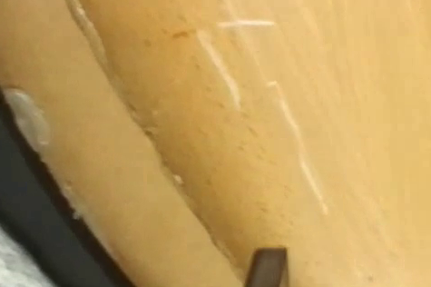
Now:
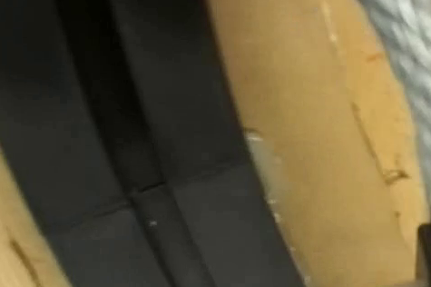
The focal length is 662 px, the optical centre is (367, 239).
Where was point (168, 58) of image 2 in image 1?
out of view
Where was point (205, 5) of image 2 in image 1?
out of view
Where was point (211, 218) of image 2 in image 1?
out of view
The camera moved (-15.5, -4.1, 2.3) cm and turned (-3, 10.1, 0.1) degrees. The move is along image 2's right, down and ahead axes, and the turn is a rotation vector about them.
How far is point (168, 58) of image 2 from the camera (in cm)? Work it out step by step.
Match in image 1: out of view, so can't triangulate
Depth ≈ 18.3 cm
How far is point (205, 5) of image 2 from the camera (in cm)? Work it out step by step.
Match in image 1: out of view, so can't triangulate
Depth ≈ 18.5 cm
